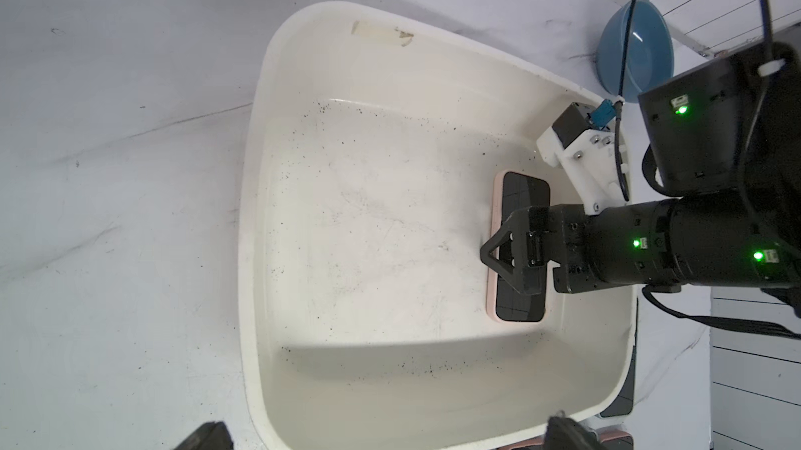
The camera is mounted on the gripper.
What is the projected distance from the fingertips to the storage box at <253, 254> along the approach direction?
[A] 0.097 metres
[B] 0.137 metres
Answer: [A]
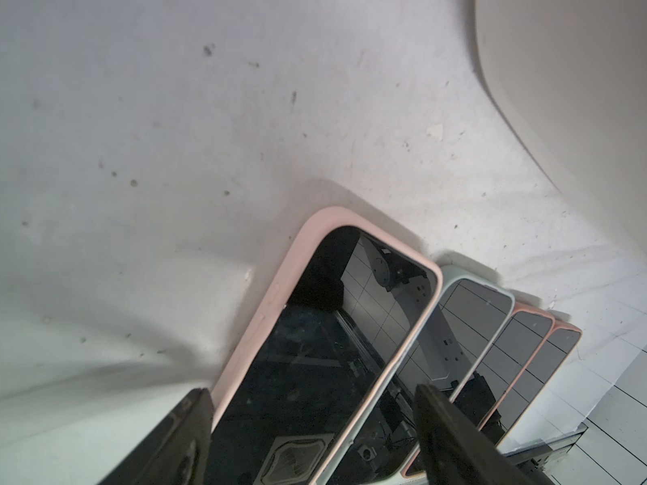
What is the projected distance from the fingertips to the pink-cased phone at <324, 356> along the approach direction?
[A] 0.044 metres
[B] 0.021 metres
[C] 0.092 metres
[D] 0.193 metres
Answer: [B]
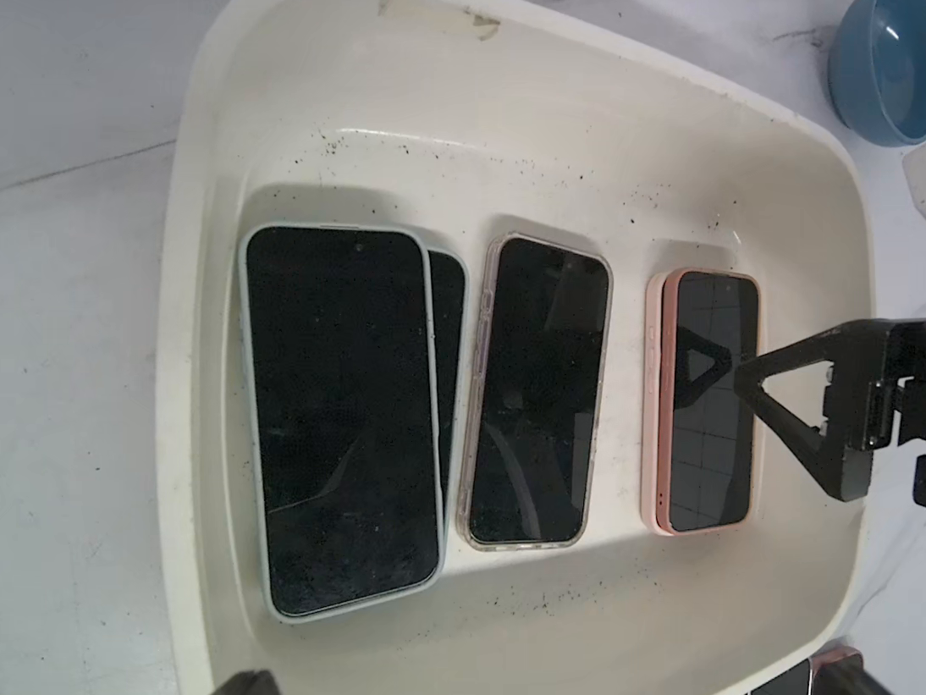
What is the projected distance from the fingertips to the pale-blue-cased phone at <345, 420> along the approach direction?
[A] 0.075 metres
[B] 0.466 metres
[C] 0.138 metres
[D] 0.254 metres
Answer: [C]
